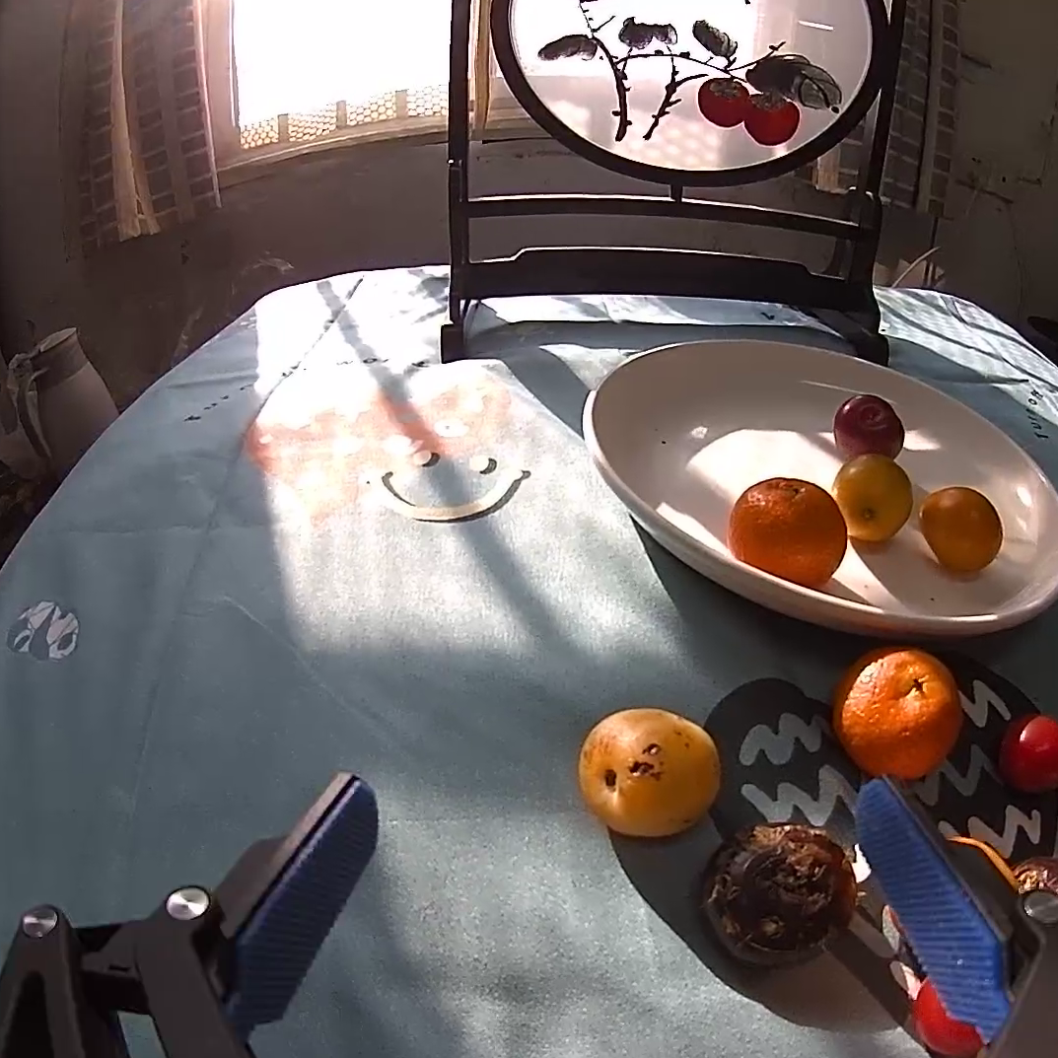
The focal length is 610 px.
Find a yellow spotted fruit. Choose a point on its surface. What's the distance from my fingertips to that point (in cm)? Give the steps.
Where the fingertips would meet: pixel (613, 765), depth ≈ 13.1 cm
Yellow spotted fruit: pixel (649, 770), depth ≈ 15.2 cm
Ahead = object depth - fingertip depth = 15.2 - 13.1 = 2.1 cm
Right of the fingertips ≈ 0.9 cm
Down from the fingertips ≈ 0.7 cm
Distance = √(ahead² + right² + down²) = √(2.1² + 0.9² + 0.7²) = 2.4 cm
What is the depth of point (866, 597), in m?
0.24
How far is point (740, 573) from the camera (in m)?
0.20
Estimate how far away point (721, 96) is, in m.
0.34
